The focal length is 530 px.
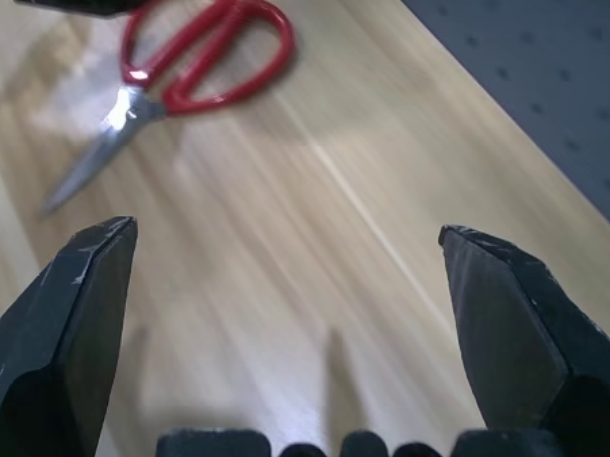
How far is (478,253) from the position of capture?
11.3 centimetres

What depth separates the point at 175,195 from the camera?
0.790ft

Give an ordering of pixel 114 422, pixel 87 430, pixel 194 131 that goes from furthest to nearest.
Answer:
pixel 194 131 > pixel 114 422 > pixel 87 430

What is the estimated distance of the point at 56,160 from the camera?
240 mm

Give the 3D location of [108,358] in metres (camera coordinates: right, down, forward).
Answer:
(-0.039, 0.026, 0.103)

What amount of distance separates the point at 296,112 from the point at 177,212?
0.08 metres

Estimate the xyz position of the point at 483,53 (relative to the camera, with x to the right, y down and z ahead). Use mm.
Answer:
(88, -88, 274)

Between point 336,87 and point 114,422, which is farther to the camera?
point 336,87

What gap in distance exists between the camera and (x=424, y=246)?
245mm

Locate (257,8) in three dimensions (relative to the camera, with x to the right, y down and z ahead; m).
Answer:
(-0.026, -0.121, 0.287)

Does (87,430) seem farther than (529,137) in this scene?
No

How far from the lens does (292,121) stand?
0.27 m

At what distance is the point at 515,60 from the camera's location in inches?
10.25

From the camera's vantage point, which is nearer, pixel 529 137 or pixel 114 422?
pixel 114 422

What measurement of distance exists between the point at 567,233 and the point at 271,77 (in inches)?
6.24

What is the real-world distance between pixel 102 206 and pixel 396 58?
173 millimetres

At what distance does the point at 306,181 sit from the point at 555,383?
17.7 centimetres

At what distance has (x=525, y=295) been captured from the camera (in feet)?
0.32

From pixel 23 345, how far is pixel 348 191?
0.620 feet

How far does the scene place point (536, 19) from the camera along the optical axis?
9.48 inches

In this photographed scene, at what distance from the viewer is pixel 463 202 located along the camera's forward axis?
258 mm

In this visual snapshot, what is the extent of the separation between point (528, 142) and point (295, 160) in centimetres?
11.7

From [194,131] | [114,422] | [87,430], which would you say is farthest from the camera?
[194,131]
